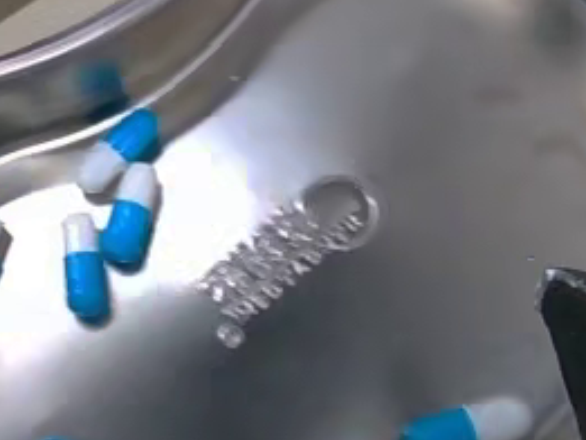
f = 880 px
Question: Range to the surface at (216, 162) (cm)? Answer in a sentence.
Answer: The range from the camera to the surface at (216, 162) is 17.6 cm.

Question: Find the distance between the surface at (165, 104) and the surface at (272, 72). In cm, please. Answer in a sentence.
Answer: The direct distance between the surface at (165, 104) and the surface at (272, 72) works out to 2.4 cm.

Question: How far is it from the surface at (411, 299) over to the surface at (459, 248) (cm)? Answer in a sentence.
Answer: The direct distance between the surface at (411, 299) and the surface at (459, 248) works out to 1.5 cm.

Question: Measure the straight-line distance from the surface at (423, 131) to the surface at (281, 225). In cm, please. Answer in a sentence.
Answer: A string stretched from the surface at (423, 131) to the surface at (281, 225) would measure 3.6 cm.

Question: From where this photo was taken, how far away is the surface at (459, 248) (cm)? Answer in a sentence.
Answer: The distance between the camera and the surface at (459, 248) comes out to 17.4 cm.

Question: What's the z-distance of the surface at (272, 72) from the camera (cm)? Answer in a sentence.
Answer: Relative to the camera, the surface at (272, 72) sits at a depth of 18.4 cm.

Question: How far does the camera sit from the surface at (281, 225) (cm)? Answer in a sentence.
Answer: The photo places the surface at (281, 225) at a depth of 17.3 cm.

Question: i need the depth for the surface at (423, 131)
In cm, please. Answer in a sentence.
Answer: Along the camera's viewing axis, the surface at (423, 131) is 18.3 cm out.

